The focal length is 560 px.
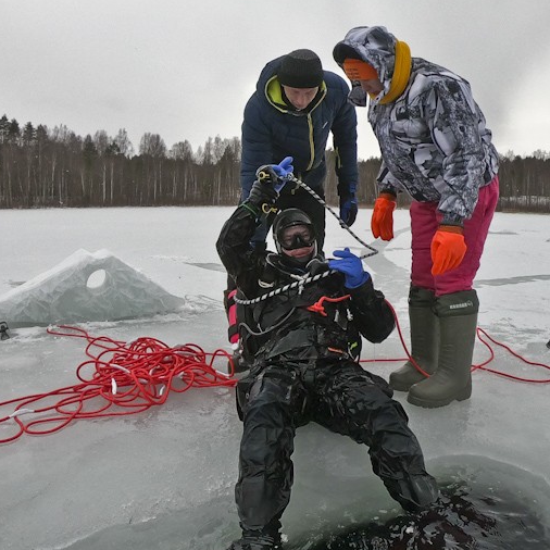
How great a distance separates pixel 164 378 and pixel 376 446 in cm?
143

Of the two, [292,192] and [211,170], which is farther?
[211,170]

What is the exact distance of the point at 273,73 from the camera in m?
2.93

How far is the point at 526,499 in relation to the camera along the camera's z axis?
178cm

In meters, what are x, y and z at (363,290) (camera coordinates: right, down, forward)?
(0.38, 0.07, 2.35)

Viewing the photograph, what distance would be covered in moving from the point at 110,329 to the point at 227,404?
170 cm

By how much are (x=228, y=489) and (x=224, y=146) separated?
64490mm

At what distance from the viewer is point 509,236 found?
12483 millimetres

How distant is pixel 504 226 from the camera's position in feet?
53.2

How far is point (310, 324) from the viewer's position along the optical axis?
230cm

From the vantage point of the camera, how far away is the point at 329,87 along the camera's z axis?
3.18 metres

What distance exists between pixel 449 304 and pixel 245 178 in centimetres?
133

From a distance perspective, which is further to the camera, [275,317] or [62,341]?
[62,341]

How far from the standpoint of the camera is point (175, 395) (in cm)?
283

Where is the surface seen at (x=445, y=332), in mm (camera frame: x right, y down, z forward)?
(807, 269, 2595)

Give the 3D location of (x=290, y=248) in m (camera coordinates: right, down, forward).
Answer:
(0.07, -0.11, 2.48)

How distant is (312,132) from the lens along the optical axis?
3116mm

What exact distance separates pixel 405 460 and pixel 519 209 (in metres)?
41.2

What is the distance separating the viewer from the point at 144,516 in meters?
1.76

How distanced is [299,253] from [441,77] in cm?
96

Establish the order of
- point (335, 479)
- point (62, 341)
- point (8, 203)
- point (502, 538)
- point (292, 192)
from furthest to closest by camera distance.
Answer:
point (8, 203) → point (62, 341) → point (292, 192) → point (335, 479) → point (502, 538)

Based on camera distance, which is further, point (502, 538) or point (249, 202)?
point (249, 202)

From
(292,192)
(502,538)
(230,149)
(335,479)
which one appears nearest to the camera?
(502,538)
